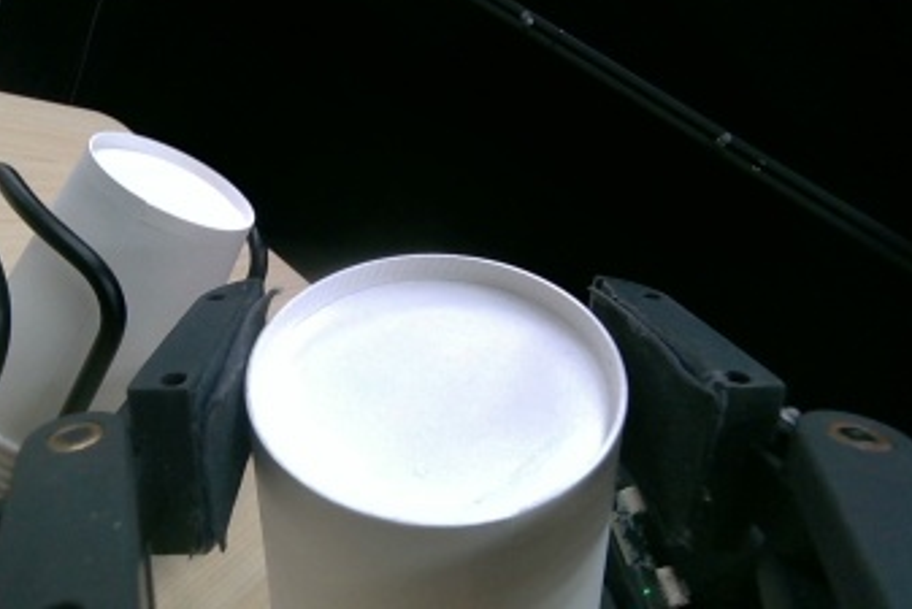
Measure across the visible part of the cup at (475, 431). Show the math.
Physical size ≈ 4.9 cm
Endpoints: (253, 431), (621, 431)
Size in the image = 621 - 253 = 368 px
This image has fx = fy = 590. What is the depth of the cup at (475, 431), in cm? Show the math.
Distance from the camera = focal length · physical size / size in the image = 590 · 4.9 / 368 = 7.9 cm
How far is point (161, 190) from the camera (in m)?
0.171
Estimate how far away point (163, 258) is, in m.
0.167
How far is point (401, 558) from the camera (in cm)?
7.0
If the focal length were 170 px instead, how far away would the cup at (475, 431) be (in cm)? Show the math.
Distance from the camera = focal length · physical size / size in the image = 170 · 4.9 / 368 = 2.3 cm
